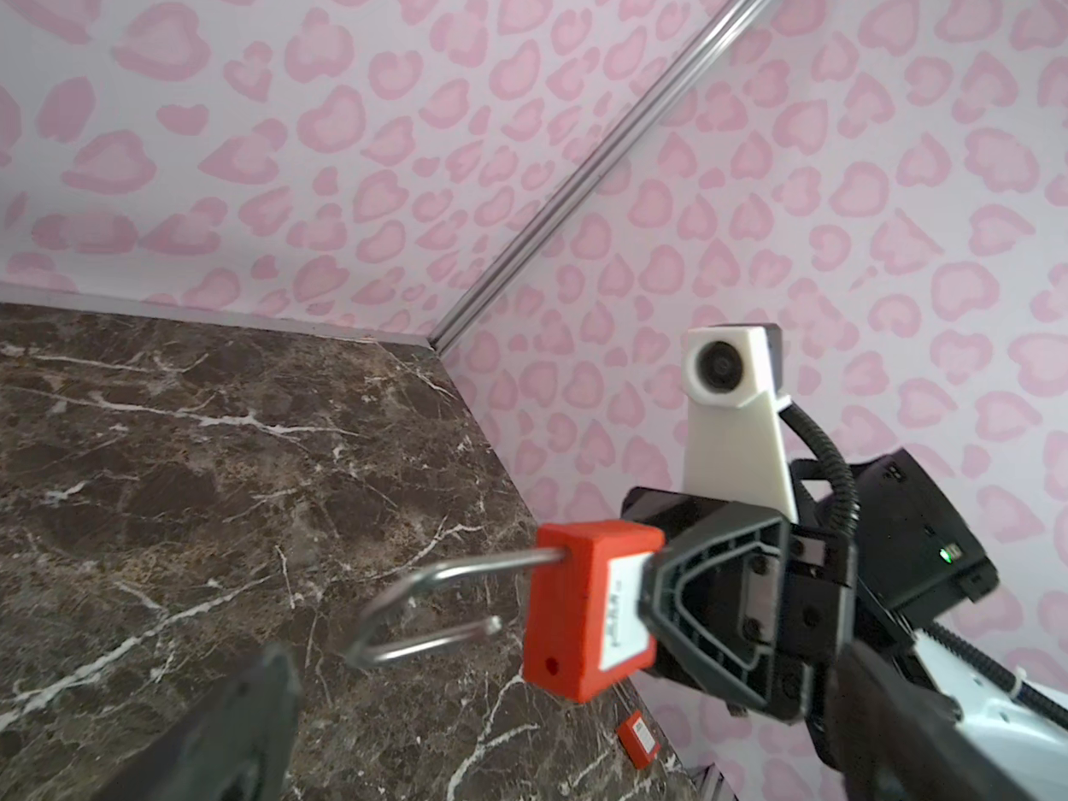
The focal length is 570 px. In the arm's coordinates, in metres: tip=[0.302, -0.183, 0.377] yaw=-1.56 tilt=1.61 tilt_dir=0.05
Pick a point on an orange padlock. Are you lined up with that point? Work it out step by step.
Orange padlock: at (587, 644)
Going straight down, the gripper lands: below the image
Gap right in the image ~ 0.033 m
Gap up in the image ~ 0.040 m
Image right, in the arm's axes = (cos(yaw), sin(yaw)) = (cos(-1.56), sin(-1.56)) = (0.011, -1.000)
Image up, in the arm's axes = (-sin(yaw), cos(yaw)) = (1.000, 0.011)
Move = gap right * image right + gap up * image up = 0.033 * (0.011, -1.000) + 0.040 * (1.000, 0.011) = (0.040, -0.033) m
Goal = tip + move = (0.302, -0.183) + (0.040, -0.033) = (0.342, -0.216) m
Distance to move = sqrt(0.040**2 + (-0.033)**2) = 0.052 m
Lined up (within 0.02 m)? 0.052 >= 0.02, so no
